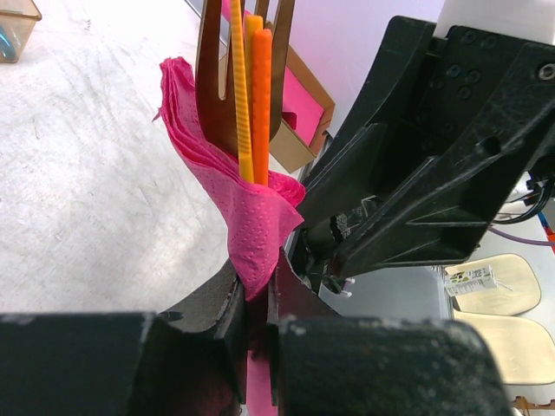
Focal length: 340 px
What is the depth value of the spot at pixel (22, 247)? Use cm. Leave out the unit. 27.1
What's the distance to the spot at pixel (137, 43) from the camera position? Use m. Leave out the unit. 0.452
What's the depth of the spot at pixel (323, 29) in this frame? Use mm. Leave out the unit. 617
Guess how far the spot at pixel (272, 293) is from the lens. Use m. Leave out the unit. 0.091
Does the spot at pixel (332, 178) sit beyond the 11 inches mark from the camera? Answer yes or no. no
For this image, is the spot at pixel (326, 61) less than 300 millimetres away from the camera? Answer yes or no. no
